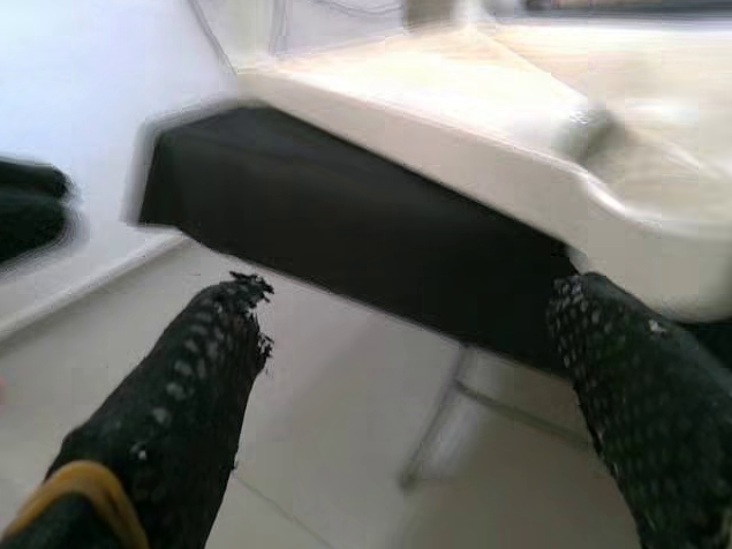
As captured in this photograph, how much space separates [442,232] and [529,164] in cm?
6.1

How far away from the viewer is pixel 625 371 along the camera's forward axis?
2.89 inches

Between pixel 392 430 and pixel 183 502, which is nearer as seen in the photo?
pixel 183 502

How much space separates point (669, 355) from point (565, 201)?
15.6cm

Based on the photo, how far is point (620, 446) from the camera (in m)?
0.074

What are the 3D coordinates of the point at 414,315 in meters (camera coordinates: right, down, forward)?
(0.030, 0.026, 0.292)

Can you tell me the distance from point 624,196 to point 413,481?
0.724 meters

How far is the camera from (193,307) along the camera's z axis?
0.081 metres

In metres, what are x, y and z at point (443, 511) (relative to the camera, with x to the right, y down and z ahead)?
(0.130, 0.398, 0.781)

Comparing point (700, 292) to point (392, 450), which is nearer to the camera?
point (700, 292)

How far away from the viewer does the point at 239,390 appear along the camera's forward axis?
81mm

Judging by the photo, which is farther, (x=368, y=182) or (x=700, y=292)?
(x=368, y=182)

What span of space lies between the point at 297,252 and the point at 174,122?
0.170 m

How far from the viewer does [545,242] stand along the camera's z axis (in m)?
0.226

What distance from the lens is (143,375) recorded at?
2.58 inches

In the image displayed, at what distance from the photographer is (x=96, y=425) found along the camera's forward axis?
0.200 ft

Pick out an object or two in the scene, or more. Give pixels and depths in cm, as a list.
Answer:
- thin table leg (434,423): 85.5 cm

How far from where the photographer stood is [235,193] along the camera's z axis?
348mm
